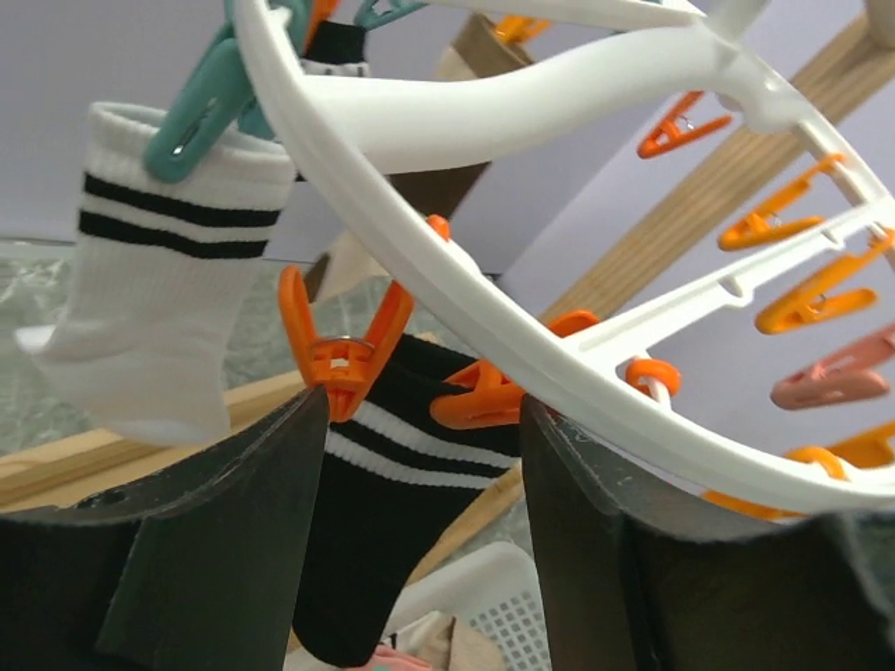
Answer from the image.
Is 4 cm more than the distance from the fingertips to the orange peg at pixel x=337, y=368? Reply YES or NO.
YES
